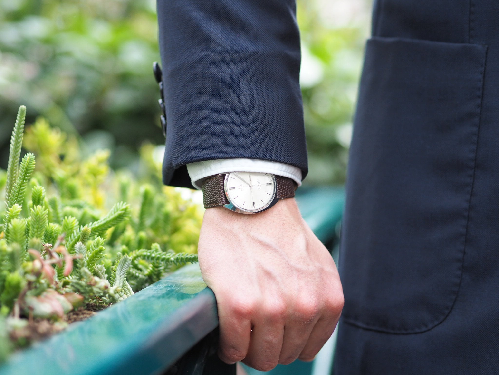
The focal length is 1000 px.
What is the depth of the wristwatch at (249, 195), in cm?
63.3
